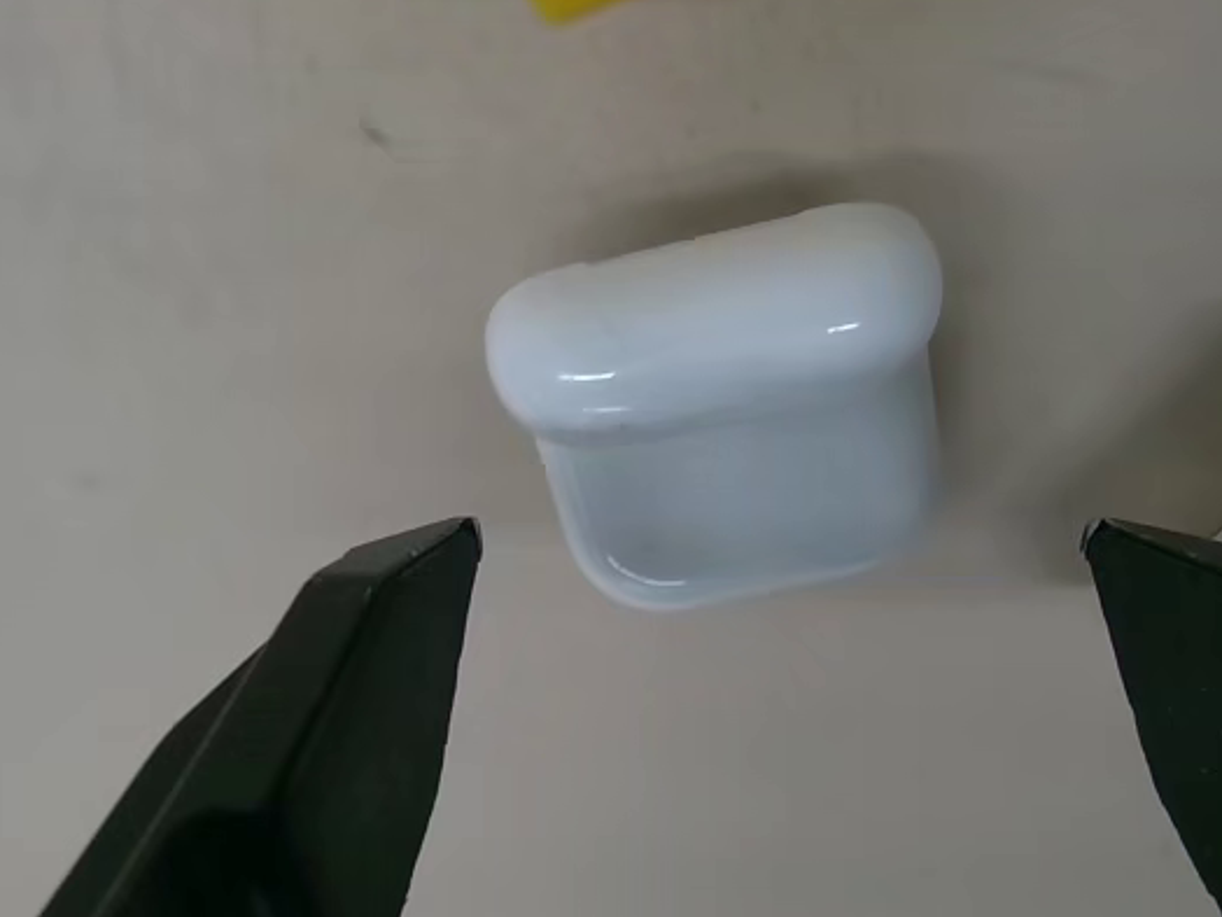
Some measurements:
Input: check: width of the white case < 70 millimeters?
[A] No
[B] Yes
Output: B
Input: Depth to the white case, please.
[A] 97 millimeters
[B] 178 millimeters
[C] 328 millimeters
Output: A
